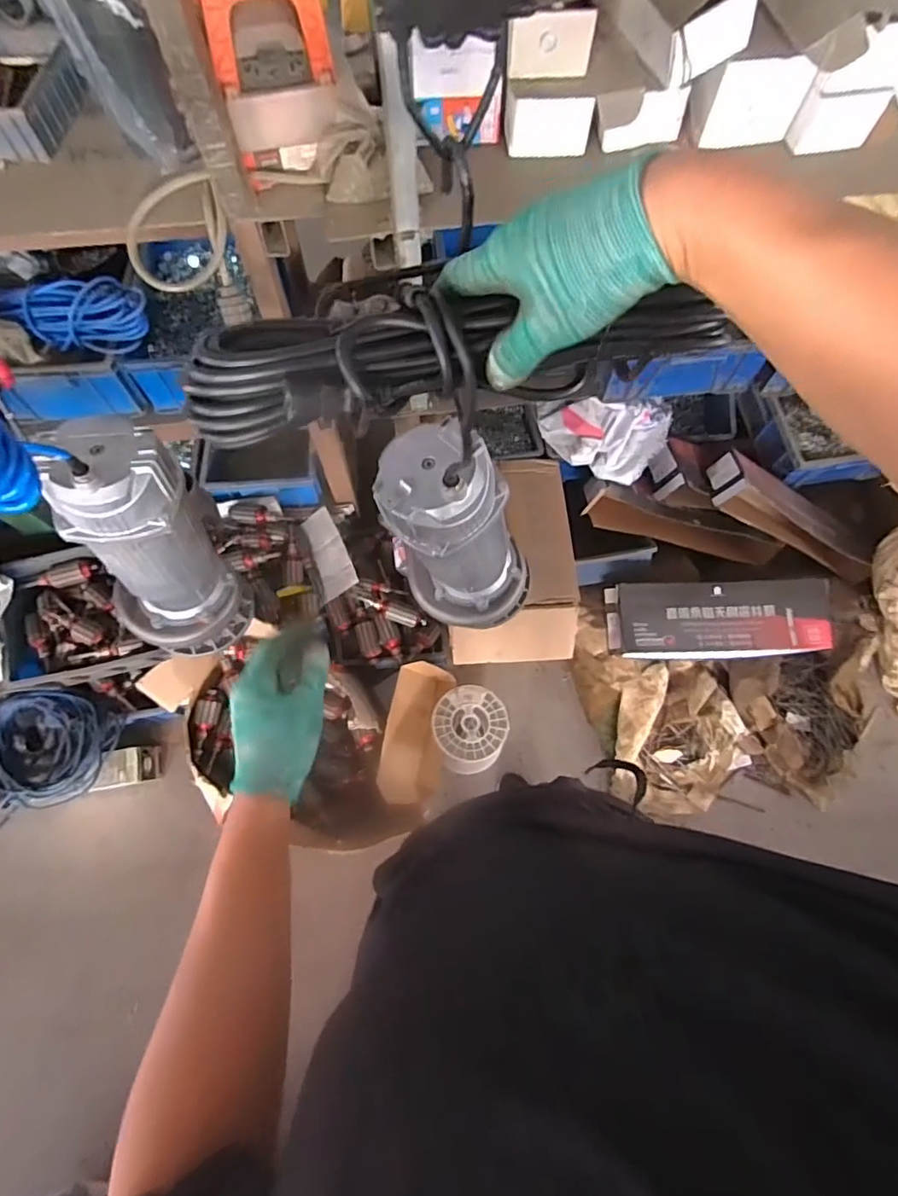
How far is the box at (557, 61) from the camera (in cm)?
82.0
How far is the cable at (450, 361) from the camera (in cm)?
34.5
